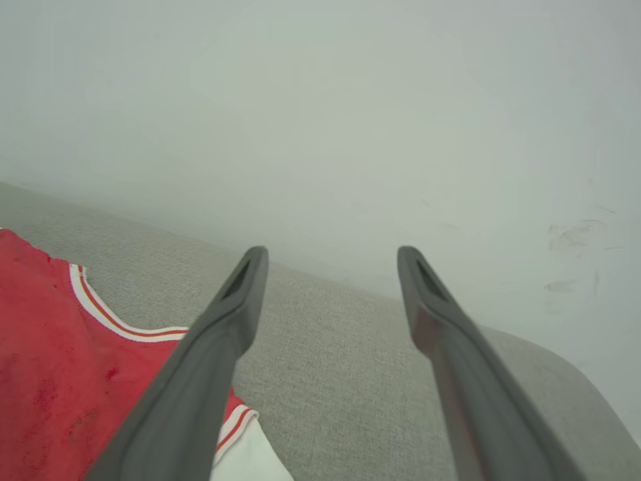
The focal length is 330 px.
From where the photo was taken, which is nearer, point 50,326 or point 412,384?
point 50,326

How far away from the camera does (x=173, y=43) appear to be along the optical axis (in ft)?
1.732

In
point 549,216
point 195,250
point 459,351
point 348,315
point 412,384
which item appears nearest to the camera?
point 459,351

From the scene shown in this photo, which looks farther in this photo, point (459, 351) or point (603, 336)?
point (603, 336)

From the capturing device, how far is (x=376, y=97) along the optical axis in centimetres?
49.3

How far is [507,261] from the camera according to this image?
1.786 ft

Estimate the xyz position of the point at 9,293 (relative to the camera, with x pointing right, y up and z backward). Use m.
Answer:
(-0.259, -0.044, -0.266)

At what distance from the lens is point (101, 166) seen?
650 mm

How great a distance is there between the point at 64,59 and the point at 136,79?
0.509 feet

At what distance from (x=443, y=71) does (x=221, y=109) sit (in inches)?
14.14

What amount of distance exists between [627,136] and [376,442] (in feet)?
1.762

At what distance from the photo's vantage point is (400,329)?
0.372 metres

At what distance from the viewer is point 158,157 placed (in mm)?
614

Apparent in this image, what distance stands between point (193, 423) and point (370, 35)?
20.88 inches

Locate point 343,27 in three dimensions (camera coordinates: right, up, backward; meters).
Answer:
(0.033, 0.312, -0.467)

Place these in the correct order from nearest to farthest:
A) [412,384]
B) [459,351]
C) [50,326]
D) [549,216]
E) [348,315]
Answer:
[459,351]
[50,326]
[412,384]
[348,315]
[549,216]

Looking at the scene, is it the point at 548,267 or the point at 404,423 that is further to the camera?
the point at 548,267

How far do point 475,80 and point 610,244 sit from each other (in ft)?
1.123

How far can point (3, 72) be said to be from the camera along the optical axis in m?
0.619

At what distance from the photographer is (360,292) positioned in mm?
431

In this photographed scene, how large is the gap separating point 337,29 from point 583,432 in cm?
57.2

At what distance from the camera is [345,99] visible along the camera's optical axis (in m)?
0.503

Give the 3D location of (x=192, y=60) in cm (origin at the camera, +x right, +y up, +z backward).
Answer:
(-21.1, 29.7, -53.2)
